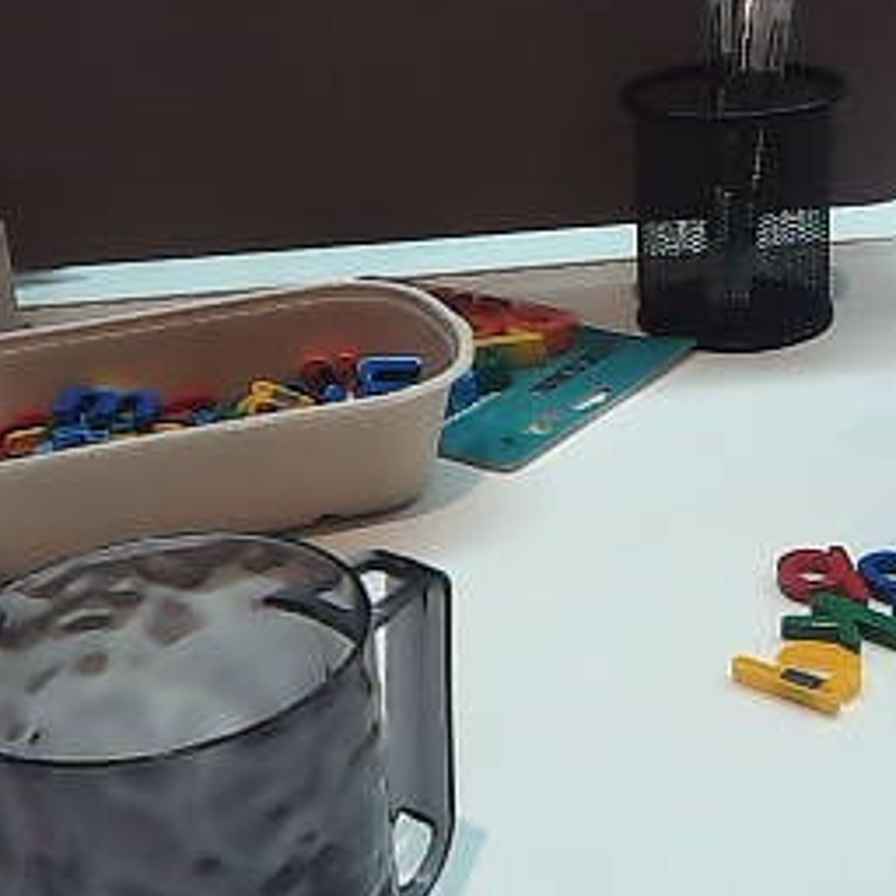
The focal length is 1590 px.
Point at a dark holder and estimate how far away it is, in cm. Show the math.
Pixel: (736, 215)
Endpoints: (733, 78), (733, 348)
Size in pixels = 348 - 78 = 270 px
True size: about 10.9 cm
Distance from the camera = focal length * true size / size in pixels = 1590 * 10.9 / 270 = 64.2 cm
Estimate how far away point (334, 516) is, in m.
0.52
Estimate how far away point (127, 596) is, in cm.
31.2
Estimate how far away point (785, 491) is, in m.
0.53
